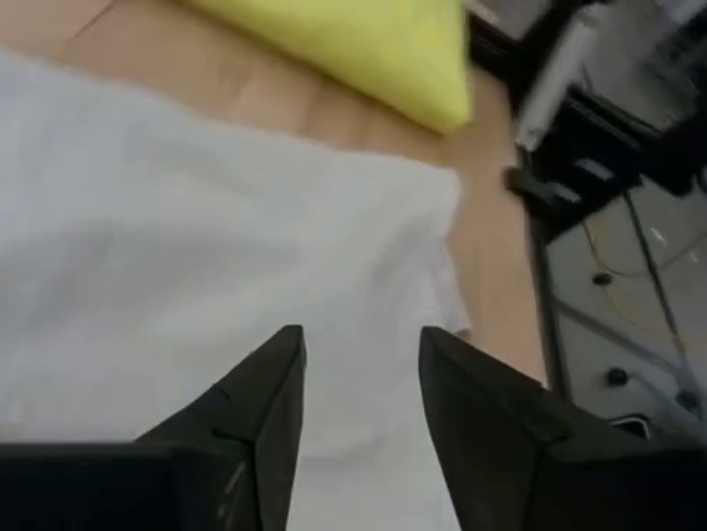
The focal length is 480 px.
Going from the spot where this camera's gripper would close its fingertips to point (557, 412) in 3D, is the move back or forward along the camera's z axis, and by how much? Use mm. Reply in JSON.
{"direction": "back", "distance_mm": 41}

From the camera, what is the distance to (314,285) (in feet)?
0.81

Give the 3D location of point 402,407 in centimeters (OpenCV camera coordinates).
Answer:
(2.3, 6.9, 23.1)

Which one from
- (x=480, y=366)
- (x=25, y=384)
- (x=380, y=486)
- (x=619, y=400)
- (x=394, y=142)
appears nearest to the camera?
(x=480, y=366)

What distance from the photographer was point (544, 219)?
41.1 cm

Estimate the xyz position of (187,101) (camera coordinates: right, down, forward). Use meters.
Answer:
(-0.097, -0.095, 0.272)

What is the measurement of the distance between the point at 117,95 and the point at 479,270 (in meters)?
0.24

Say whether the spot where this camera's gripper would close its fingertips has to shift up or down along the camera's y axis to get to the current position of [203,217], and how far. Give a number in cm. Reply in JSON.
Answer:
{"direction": "up", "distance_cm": 4.4}

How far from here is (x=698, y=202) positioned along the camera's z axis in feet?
10.55

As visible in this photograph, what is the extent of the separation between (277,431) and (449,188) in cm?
31.3

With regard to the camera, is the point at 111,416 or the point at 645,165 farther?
the point at 645,165

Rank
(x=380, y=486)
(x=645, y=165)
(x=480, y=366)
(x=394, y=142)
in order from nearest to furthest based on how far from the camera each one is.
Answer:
(x=480, y=366), (x=380, y=486), (x=394, y=142), (x=645, y=165)

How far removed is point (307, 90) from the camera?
1.110ft

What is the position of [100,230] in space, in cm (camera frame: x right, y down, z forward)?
(-11.0, -1.5, 20.1)

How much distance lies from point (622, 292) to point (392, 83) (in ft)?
6.68

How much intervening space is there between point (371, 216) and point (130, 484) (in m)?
0.27

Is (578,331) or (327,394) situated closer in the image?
(327,394)

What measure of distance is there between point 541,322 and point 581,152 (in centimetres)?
33.1

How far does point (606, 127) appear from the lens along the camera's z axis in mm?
560

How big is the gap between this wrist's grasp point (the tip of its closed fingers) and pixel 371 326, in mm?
140

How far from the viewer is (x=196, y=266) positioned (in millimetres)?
216

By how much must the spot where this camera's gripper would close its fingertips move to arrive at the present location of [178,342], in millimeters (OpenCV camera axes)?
(-76, 12, 82)

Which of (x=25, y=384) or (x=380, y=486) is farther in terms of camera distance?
(x=380, y=486)

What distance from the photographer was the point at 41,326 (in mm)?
168

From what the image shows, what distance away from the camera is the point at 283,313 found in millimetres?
226

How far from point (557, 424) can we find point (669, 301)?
8.441 feet

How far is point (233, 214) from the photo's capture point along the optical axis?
0.24 metres
